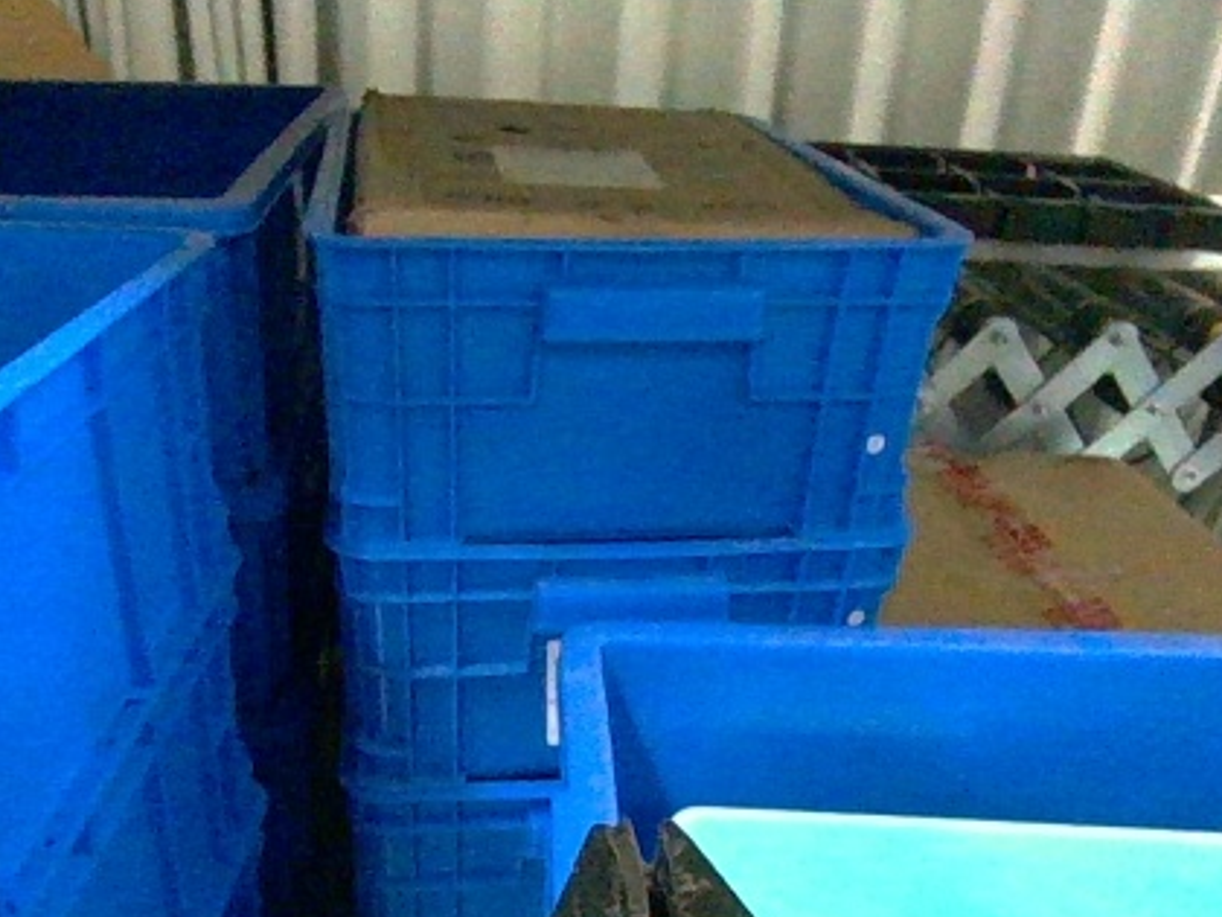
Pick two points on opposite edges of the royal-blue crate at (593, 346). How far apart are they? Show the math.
Physical size ≈ 29.7 cm
Endpoints: (324, 346), (926, 346)
Apparent size = 926 − 324 = 602 px
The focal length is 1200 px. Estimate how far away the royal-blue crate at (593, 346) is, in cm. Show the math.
Depth = focal length × physical size / apparent size = 1200 × 29.7 / 602 = 59.2 cm
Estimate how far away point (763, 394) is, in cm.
58.9
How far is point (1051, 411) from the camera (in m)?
1.083
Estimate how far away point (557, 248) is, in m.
0.537
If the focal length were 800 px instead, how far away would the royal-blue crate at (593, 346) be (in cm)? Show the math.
Depth = focal length × physical size / apparent size = 800 × 29.7 / 602 = 39.5 cm
